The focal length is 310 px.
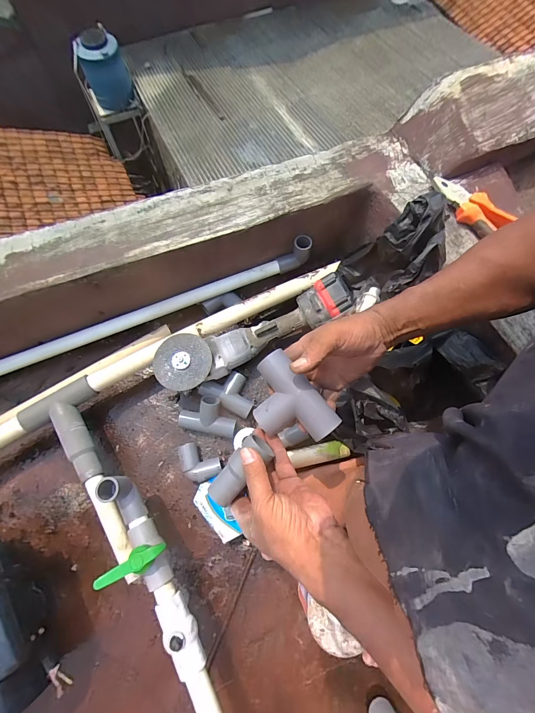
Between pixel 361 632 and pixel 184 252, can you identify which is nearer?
pixel 361 632

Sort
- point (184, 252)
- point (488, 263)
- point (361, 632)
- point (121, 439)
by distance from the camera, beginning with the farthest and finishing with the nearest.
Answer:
point (121, 439)
point (184, 252)
point (488, 263)
point (361, 632)

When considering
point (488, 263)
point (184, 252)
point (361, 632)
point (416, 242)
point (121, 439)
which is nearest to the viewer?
point (361, 632)

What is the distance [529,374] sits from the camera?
210mm

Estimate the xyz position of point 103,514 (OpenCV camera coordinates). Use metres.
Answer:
(-0.242, 0.234, 0.464)

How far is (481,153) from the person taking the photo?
0.506 m

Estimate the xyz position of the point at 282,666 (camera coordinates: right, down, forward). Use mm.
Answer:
(23, 487, 494)

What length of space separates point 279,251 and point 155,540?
52.7 cm

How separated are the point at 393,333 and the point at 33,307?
20.77 inches

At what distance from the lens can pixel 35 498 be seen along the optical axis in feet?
1.785

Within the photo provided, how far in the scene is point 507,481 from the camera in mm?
138

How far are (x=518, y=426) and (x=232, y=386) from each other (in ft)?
1.504

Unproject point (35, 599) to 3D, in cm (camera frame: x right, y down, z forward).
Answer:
(-36.2, 37.9, 49.1)

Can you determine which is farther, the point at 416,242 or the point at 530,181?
the point at 530,181

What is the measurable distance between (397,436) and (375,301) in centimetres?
35.7

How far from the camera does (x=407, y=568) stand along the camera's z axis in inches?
6.37

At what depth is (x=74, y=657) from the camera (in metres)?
0.481

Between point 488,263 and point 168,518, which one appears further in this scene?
point 168,518

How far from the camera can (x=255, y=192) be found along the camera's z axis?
1.754ft

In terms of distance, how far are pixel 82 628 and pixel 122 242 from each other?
606 millimetres

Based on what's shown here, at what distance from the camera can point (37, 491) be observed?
1.795 ft

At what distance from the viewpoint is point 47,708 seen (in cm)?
46.3

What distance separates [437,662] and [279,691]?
0.528m
